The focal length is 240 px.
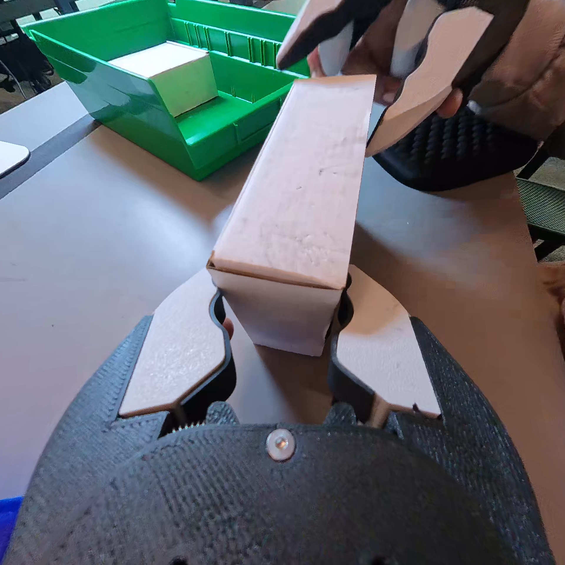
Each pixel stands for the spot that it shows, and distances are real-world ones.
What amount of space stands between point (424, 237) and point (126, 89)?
1.045 feet

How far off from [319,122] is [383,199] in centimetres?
16.1

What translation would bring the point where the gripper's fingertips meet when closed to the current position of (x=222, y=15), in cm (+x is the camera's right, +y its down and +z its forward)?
(-8.3, -36.0, 18.4)

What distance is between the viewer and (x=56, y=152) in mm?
328

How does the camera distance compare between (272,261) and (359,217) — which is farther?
(359,217)

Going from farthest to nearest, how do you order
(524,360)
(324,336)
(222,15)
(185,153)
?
(222,15), (185,153), (524,360), (324,336)

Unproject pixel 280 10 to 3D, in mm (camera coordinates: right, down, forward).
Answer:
(-5, -775, 675)

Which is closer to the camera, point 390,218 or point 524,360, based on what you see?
point 524,360

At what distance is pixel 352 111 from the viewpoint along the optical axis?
12.9 cm

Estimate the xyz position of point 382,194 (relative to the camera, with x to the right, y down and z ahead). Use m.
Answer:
(0.111, -0.097, 0.263)

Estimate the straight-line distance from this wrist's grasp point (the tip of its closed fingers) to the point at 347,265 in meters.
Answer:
0.064

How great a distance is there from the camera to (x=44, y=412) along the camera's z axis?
159mm

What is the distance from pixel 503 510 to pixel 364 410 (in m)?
0.030

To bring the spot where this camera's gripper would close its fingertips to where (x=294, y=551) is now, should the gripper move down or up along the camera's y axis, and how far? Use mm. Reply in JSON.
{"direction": "down", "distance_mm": 51}

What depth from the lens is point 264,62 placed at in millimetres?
329

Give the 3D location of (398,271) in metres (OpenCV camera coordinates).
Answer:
(0.103, -0.010, 0.210)

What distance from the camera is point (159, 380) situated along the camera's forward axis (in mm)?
66

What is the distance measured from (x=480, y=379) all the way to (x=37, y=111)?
2.252 ft

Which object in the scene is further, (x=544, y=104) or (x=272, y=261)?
(x=544, y=104)

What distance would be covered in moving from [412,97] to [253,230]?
0.134 metres

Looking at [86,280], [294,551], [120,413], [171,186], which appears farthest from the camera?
[171,186]

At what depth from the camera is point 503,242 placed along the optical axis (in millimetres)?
223

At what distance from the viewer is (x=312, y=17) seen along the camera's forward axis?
14.2cm

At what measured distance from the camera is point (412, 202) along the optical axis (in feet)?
0.839

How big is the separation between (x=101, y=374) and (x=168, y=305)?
0.032 meters

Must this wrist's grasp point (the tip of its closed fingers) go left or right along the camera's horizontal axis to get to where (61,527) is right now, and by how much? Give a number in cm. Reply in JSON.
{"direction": "left", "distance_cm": 3.9}

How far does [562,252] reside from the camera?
356mm
